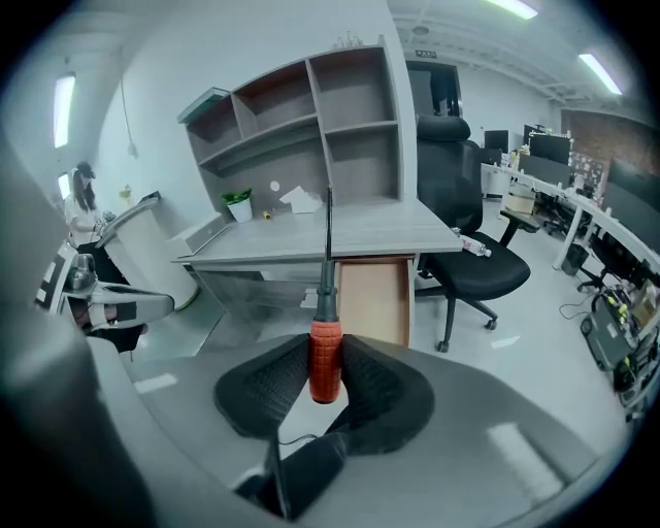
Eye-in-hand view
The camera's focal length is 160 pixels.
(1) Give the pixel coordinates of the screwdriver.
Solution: [324, 356]
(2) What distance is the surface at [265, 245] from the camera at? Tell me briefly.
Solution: Relative to the camera, the surface at [265, 245] sits at a depth of 43.2 cm.
